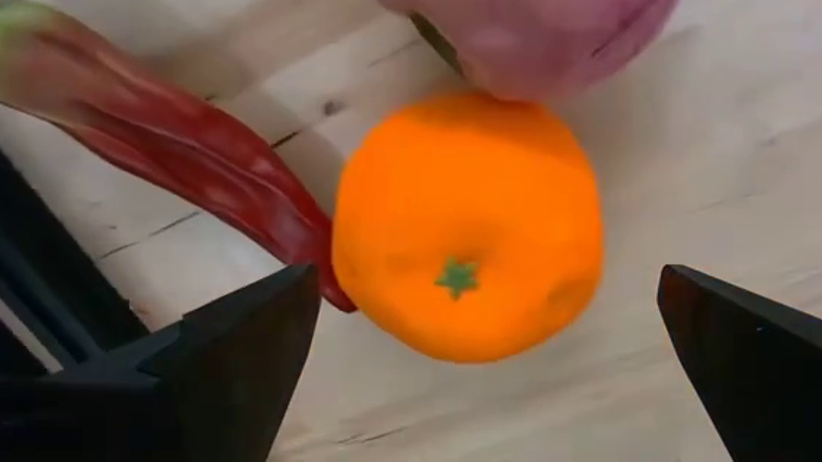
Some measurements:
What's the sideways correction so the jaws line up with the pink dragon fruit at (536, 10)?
Right by 0.7 centimetres.
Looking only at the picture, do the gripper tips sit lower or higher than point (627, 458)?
Higher.
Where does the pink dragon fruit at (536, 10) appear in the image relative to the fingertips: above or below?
Above.
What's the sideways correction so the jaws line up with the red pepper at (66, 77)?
Left by 11.4 centimetres.
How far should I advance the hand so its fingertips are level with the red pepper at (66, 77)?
3.0 centimetres.
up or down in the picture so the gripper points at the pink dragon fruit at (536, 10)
Up.
